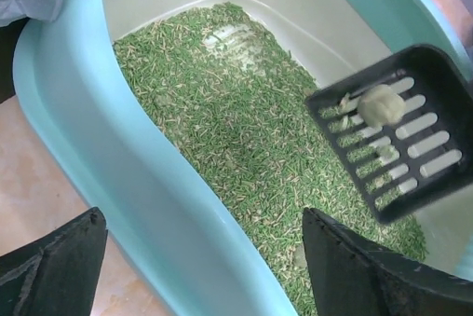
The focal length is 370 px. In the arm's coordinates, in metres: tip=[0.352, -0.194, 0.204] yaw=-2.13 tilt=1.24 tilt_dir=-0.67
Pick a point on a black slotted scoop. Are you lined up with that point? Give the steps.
Black slotted scoop: pixel (438, 151)
Where the gripper would land if it went straight down: (173, 241)
Error right in the picture ≈ 0.175 m
Error up in the picture ≈ 0.065 m
Picture right, in the arm's axes = (cos(yaw), sin(yaw)) = (cos(-2.13), sin(-2.13)) = (-0.531, -0.848)
Picture up, in the arm's axes = (-sin(yaw), cos(yaw)) = (0.848, -0.531)
Move = error right * picture right + error up * picture up = 0.175 * (-0.531, -0.848) + 0.065 * (0.848, -0.531) = (-0.038, -0.183) m
Target = tip + move = (0.352, -0.194) + (-0.038, -0.183) = (0.314, -0.377) m
Distance to move = sqrt((-0.038)^2 + (-0.183)^2) = 0.187 m
Lined up (within 0.02 m)? 0.187 >= 0.02, so no
